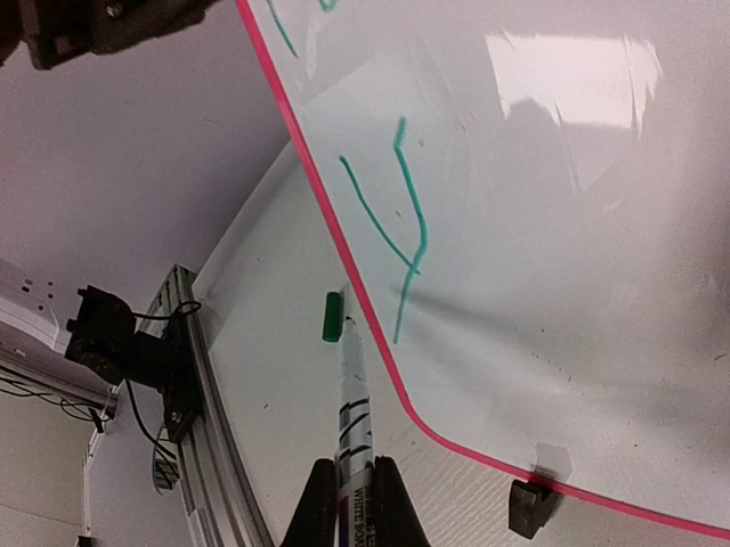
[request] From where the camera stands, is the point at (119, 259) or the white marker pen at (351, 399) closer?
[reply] the white marker pen at (351, 399)
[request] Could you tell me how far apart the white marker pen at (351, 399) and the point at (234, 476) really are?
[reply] 0.264 metres
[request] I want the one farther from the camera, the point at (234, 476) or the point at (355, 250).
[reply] the point at (234, 476)
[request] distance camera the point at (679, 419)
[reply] 0.085 metres
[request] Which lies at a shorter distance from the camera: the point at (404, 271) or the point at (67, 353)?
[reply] the point at (404, 271)
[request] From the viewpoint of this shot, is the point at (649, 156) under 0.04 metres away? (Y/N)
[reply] N
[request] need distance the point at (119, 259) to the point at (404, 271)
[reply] 0.557 metres
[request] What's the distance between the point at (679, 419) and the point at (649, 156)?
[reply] 0.079 metres
